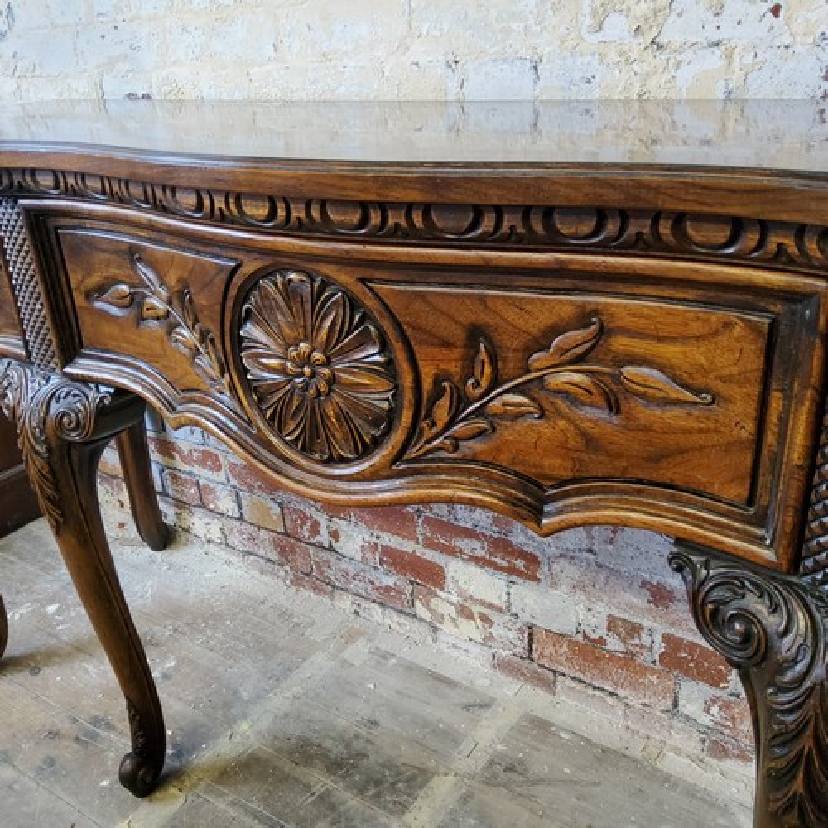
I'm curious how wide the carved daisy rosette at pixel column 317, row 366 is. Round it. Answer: 5 inches.
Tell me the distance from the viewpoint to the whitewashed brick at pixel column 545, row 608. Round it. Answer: 62 inches.
